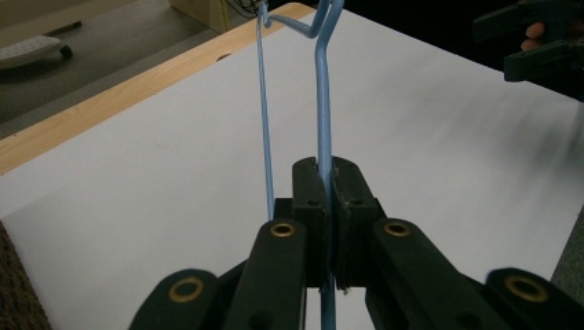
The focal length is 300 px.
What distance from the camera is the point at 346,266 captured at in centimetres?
8.1

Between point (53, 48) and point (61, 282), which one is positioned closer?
point (61, 282)

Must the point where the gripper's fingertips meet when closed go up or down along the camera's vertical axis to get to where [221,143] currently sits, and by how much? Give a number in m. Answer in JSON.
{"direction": "up", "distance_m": 0.034}

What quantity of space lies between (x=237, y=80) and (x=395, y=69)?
0.242 meters

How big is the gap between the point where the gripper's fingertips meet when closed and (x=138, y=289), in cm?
23.6

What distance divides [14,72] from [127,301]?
1.767 metres

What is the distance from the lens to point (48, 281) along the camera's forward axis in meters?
0.271

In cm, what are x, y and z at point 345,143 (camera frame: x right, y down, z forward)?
(6.5, -2.7, 36.9)

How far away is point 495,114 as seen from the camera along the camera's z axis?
392mm

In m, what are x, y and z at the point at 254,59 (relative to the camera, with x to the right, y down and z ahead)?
(-0.061, -0.170, 0.480)

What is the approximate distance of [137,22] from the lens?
67.20 inches

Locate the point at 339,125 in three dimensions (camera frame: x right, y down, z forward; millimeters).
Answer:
(61, -51, 387)

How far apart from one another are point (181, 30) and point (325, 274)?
1850 mm

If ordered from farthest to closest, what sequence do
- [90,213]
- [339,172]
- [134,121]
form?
[134,121] → [90,213] → [339,172]

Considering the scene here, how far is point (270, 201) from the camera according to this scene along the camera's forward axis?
0.318 meters

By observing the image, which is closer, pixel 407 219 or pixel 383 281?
pixel 383 281

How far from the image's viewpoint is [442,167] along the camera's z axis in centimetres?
34.4

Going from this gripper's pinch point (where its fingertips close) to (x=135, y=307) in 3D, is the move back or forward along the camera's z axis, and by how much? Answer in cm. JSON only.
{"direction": "forward", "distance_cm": 14.3}

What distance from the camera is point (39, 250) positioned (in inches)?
11.36

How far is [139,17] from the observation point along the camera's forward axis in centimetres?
174.3

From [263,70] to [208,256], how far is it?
28.6 cm

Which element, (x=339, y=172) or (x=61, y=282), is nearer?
(x=339, y=172)

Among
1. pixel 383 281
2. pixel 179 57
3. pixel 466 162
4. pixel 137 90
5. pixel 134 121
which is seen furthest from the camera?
pixel 179 57

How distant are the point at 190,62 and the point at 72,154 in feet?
0.766

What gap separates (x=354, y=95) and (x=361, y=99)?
1.2cm

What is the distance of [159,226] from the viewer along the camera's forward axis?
11.95 inches

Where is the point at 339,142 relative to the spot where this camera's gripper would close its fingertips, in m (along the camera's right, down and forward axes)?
(0.049, -0.036, 0.256)
